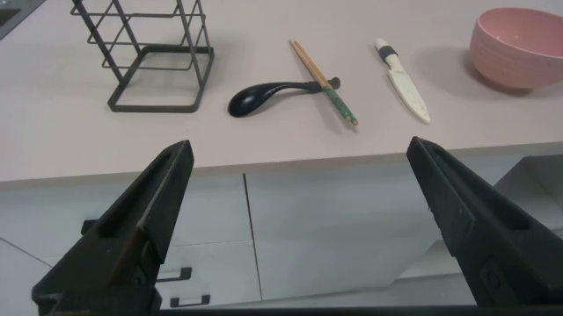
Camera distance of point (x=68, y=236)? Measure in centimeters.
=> About 45.1 centimeters.
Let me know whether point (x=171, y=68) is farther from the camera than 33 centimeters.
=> Yes
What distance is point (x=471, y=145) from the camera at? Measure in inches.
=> Point (x=471, y=145) sits about 14.2 inches away.
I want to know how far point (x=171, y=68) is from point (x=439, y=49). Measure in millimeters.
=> I get 471 millimeters.
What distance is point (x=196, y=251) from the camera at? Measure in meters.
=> It's roughly 0.551 meters from the lens.
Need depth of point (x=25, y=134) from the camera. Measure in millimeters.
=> 354 millimeters or so.
